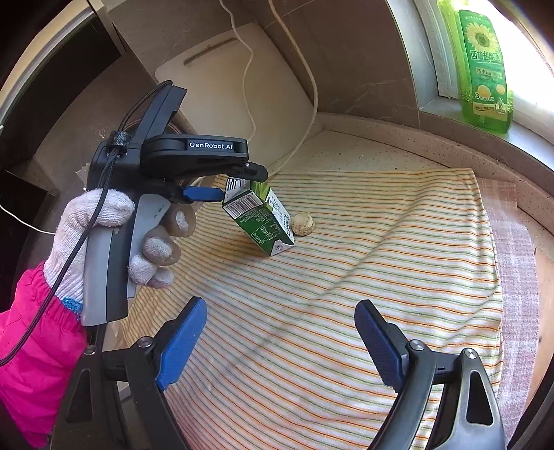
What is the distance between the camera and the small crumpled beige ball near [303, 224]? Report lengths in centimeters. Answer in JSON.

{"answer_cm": 27.7}

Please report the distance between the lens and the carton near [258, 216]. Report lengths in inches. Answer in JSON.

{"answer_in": 9.8}

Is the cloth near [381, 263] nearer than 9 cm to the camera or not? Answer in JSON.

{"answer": false}

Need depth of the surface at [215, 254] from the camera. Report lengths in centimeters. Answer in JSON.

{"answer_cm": 34.6}

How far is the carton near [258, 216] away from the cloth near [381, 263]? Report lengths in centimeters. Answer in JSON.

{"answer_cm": 14.8}

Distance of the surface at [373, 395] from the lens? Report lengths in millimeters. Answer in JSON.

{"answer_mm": 124}

